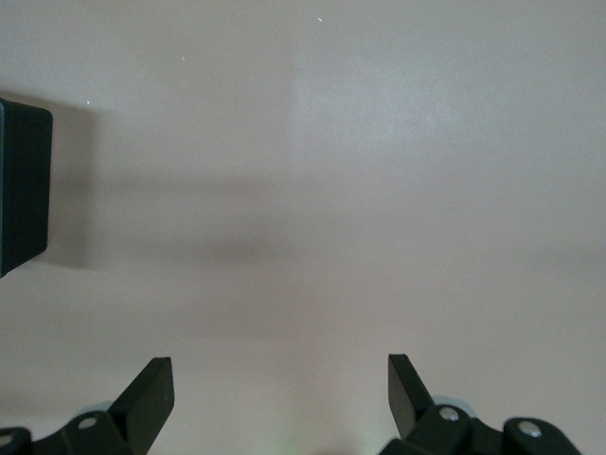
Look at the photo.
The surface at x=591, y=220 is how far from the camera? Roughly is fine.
~56 cm.
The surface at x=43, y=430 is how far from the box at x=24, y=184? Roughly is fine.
~47 cm.
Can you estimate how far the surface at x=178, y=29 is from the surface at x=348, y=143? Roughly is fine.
~29 cm.
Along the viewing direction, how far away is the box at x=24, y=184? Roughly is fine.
~49 cm.
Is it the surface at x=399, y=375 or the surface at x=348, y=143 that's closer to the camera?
The surface at x=399, y=375.
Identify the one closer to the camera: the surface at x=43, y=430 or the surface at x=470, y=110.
The surface at x=470, y=110.
